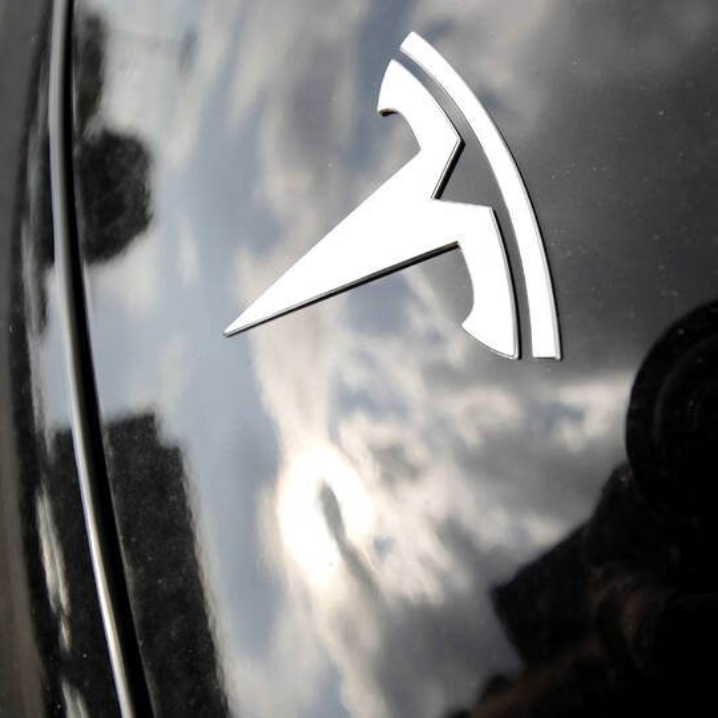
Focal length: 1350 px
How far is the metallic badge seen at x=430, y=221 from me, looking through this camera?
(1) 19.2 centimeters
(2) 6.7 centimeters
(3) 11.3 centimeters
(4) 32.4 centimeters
4
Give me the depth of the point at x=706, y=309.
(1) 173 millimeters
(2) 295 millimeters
2
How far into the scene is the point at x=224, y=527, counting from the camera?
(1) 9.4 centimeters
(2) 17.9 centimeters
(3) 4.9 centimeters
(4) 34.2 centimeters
4
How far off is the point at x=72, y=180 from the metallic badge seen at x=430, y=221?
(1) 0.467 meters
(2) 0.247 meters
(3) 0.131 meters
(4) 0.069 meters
3
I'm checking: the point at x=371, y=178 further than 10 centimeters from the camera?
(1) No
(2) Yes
2
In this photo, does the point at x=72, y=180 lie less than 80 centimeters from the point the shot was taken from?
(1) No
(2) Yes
2
